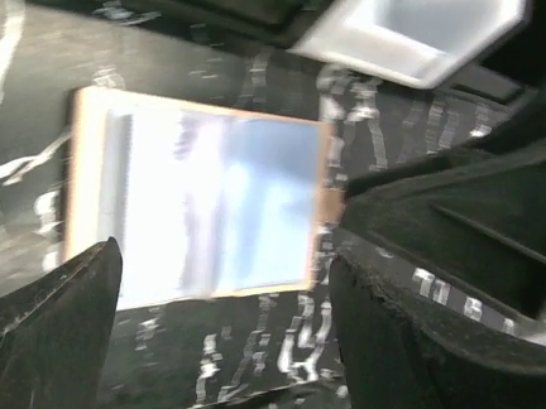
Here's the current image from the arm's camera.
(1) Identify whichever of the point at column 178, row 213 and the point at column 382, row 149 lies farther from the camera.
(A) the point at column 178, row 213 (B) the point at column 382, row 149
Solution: (B) the point at column 382, row 149
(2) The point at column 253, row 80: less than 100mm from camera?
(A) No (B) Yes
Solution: (A) No
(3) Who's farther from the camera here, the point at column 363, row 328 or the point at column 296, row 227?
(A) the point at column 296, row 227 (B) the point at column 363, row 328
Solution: (A) the point at column 296, row 227
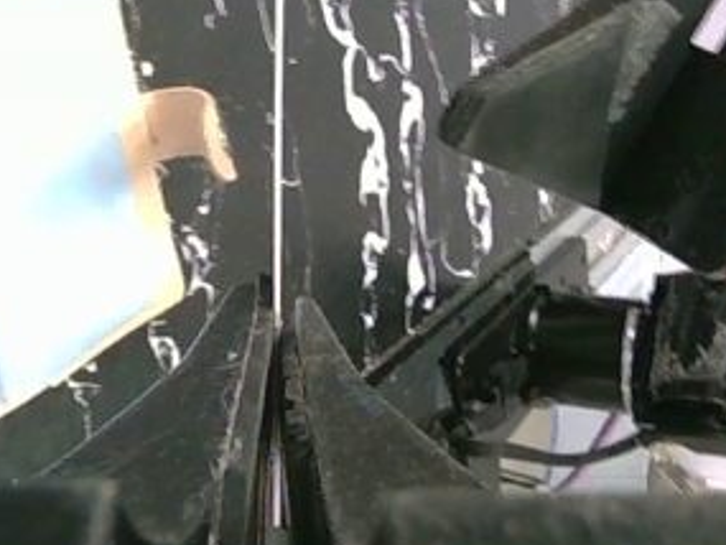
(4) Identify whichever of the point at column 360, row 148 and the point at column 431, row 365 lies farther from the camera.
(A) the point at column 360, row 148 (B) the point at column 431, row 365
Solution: (B) the point at column 431, row 365
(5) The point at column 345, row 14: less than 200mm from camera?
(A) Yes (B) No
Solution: (B) No
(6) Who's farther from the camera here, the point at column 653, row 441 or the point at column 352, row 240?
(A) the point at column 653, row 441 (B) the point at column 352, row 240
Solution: (A) the point at column 653, row 441
